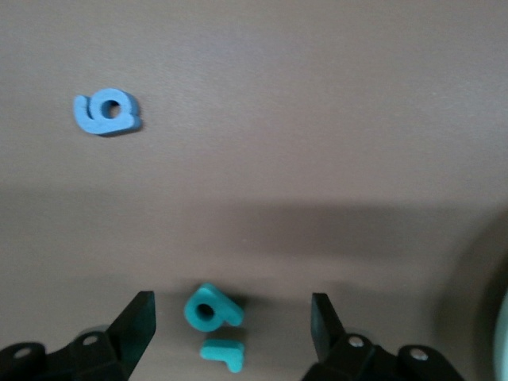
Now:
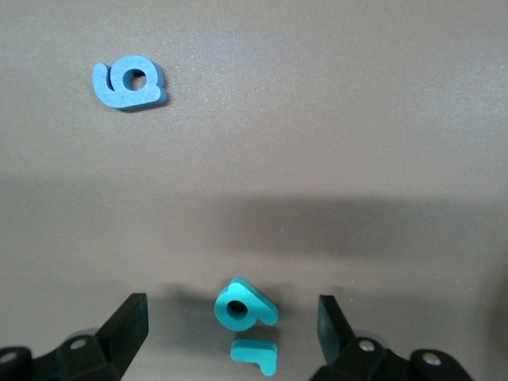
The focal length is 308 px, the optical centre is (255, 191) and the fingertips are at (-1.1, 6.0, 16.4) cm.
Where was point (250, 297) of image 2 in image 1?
[217, 300]
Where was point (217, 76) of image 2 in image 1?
[184, 104]
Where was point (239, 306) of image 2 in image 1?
[207, 309]
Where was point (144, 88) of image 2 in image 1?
[119, 116]
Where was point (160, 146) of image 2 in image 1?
[135, 166]
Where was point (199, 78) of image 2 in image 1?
[169, 107]
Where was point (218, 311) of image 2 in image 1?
[188, 313]
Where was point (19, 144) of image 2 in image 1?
[10, 165]
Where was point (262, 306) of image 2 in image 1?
[228, 309]
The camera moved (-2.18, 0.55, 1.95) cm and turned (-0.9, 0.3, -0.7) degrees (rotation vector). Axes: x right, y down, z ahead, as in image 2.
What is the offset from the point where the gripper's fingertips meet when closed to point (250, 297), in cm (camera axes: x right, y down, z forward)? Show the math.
Match in image 1: (217, 300)
Lens distortion: small
Without the rotation = (217, 300) rotated by (0.9, -0.3, 0.7) degrees = (214, 294)
Disparity in x = 214 − 250 = -36 px
Pixels from centre = 214 − 255 = -41 px
Depth = (focal length × move right − pixels from centre × move ahead) / disparity = (308 × (-2.18) − (-41) × 1.95) / (-36) = (-671.44 − (-79.95)) / (-36) = -591.49 / (-36) = 16.4 cm
Right of the camera = (x − centre x) × depth / focal length = (250 − 255) × 16.4 / 308 = -0.3 cm
Down from the camera = (y − centre y) × depth / focal length = (297 − 191) × 16.4 / 308 = 5.6 cm
From the fingertips = (right, down, depth) − fingertips = (-0.3, 5.6, 16.4) − (-1.1, 6.0, 16.4) = (0.8, -0.4, 0.0) cm
Between the fingers? yes
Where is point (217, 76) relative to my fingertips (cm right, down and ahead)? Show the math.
Match in image 1: (184, 104)
Lens distortion: small
Without the rotation = (184, 104) rotated by (0.9, -0.3, 0.7) degrees = (183, 98)
Disparity in x = 183 − 217 = -34 px
Pixels from centre = 183 − 255 = -72 px
Depth = (focal length × move right − pixels from centre × move ahead) / disparity = (308 × (-2.18) − (-72) × 1.95) / (-34) = (-671.44 − (-140.4)) / (-34) = -531.04 / (-34) = 15.6 cm
Right of the camera = (x − centre x) × depth / focal length = (217 − 255) × 15.6 / 308 = -1.9 cm
Down from the camera = (y − centre y) × depth / focal length = (76 − 191) × 15.6 / 308 = -5.8 cm
From the fingertips = (right, down, depth) − fingertips = (-1.9, -5.8, 15.6) − (-1.1, 6.0, 16.4) = (-0.8, -11.8, -0.8) cm
Between the fingers? no
